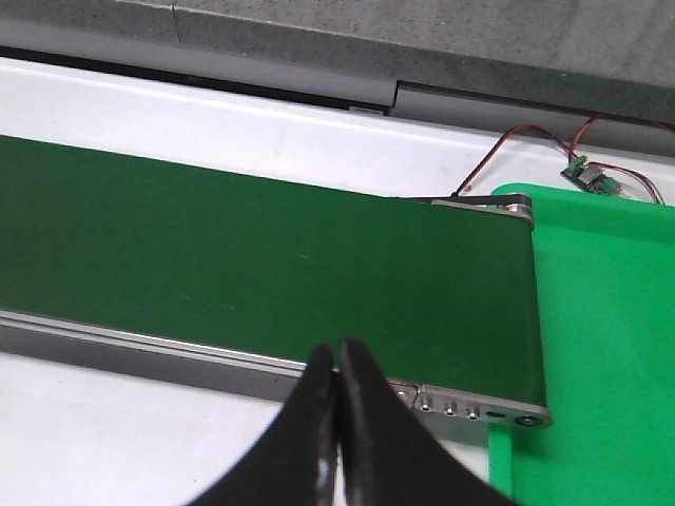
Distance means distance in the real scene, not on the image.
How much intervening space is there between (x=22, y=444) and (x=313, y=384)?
1.095ft

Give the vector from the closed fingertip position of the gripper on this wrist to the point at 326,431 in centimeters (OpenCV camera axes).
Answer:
(-0.4, -0.3, -3.6)

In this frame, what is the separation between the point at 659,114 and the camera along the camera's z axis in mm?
497

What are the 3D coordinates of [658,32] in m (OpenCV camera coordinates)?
(0.332, -0.213, 0.534)

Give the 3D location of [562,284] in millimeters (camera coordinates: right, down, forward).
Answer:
(194, 37, 444)

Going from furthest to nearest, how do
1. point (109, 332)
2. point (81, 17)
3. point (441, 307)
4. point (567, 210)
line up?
point (81, 17) > point (567, 210) > point (441, 307) > point (109, 332)

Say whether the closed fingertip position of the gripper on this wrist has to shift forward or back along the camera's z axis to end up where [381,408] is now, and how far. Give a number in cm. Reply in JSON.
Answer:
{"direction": "back", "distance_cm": 3.3}

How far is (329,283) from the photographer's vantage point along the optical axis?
35.2 cm

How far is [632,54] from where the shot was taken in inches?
19.84

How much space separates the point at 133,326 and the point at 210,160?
0.749 ft

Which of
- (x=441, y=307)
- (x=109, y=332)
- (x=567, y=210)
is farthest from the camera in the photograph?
(x=567, y=210)

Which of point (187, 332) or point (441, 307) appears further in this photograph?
point (441, 307)

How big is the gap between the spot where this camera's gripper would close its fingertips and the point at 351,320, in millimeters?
221

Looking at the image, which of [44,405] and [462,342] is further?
[44,405]

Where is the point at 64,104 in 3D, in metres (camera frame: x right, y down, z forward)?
(-0.279, -0.141, 0.543)

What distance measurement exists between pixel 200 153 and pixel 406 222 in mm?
236

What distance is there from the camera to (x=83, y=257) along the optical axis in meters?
0.349

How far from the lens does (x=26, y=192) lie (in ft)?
1.248

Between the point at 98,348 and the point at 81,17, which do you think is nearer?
the point at 98,348

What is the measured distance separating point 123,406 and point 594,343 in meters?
0.353

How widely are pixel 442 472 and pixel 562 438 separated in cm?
34.6

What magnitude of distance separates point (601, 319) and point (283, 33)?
381 mm

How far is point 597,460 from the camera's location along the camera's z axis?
0.354 m

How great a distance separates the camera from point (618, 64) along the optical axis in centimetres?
49.1

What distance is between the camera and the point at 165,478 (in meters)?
0.333

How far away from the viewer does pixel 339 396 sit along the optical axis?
0.089 metres

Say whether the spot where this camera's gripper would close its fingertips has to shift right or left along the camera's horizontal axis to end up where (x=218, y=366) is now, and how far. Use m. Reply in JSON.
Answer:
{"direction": "left", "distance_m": 0.075}
